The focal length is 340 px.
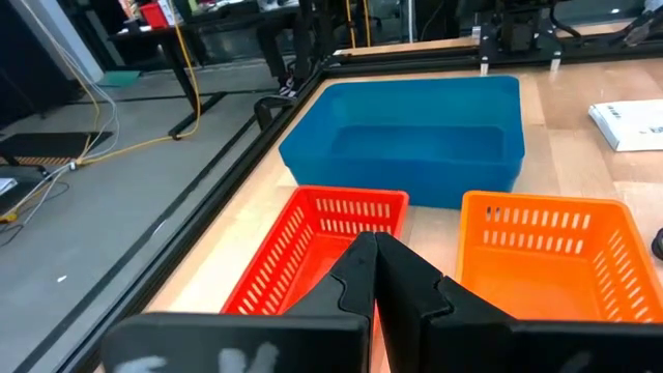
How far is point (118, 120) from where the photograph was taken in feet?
10.724

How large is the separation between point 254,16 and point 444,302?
2116 mm

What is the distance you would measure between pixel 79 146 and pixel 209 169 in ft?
5.450

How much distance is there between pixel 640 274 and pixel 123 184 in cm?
264.1

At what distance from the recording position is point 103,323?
304 millimetres

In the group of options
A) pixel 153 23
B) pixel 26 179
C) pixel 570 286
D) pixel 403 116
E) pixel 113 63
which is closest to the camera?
pixel 570 286

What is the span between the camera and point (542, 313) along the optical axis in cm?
25.0

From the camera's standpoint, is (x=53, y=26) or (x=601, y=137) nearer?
(x=601, y=137)

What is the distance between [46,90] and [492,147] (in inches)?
192.54

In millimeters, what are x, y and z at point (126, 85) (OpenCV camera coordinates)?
(-2599, -1308, 4159)

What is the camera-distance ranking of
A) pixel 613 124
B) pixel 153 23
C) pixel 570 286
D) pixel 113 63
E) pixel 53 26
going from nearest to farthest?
pixel 570 286 < pixel 613 124 < pixel 153 23 < pixel 53 26 < pixel 113 63

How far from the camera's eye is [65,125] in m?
3.434

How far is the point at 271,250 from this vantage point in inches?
11.65

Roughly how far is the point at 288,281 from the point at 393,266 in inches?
9.68

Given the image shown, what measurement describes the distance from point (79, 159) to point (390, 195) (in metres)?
3.236

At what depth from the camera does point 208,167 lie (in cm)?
220.6

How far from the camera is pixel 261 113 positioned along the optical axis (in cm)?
61.3

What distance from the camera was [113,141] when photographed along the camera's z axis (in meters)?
2.889

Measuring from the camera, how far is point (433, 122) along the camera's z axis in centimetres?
47.7

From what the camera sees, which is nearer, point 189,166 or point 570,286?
point 570,286

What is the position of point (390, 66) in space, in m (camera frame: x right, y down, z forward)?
(0.108, -0.240, 0.651)

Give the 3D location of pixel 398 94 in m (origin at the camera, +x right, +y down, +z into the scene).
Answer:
(0.090, -0.134, 0.472)
